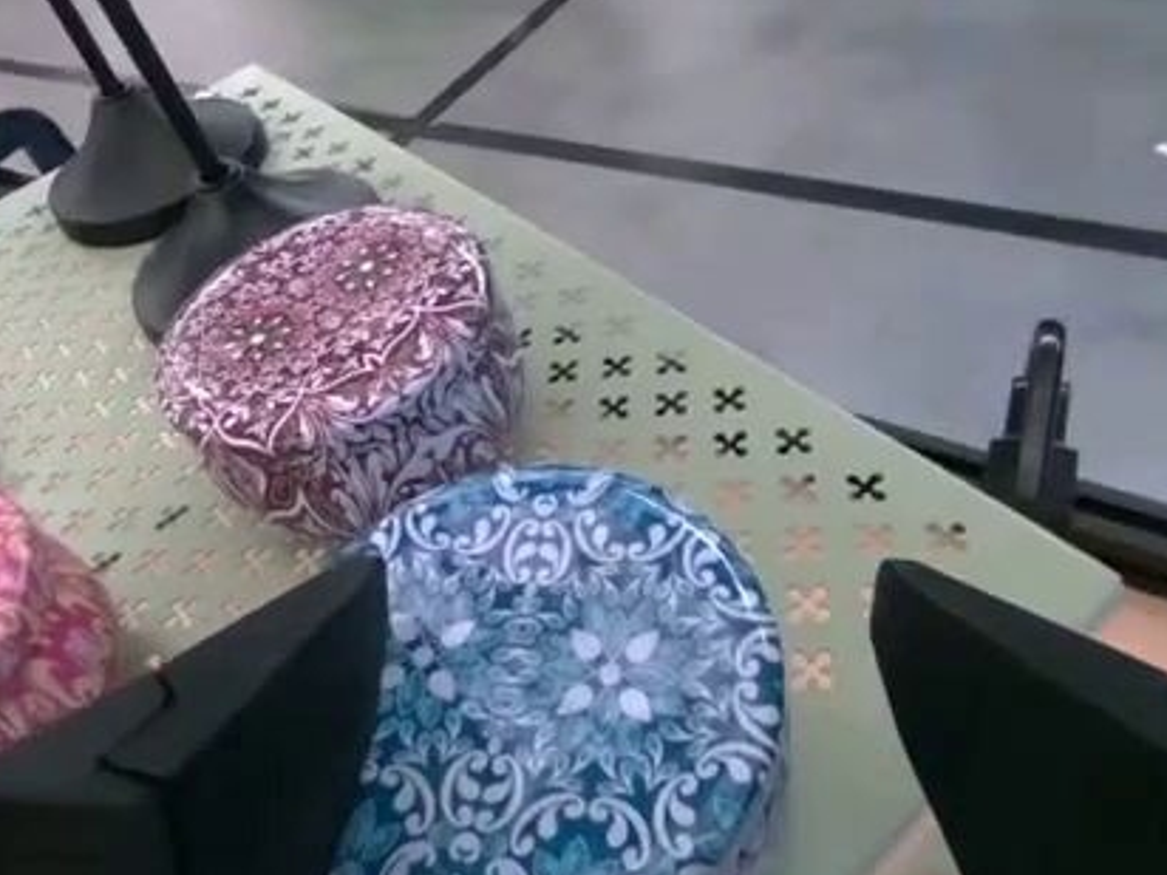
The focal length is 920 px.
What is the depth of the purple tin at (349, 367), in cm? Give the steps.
Actual span ≈ 5.4 cm
Edge pixels: (194, 444), (494, 297)
Span in pixels = √((494 - 194)² + (444 - 297)²) = 334 px
Distance = focal length · actual span / span in pixels = 920 · 5.4 / 334 = 14.9 cm
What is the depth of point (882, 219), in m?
1.751
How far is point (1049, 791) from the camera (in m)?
0.075
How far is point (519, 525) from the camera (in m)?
0.117
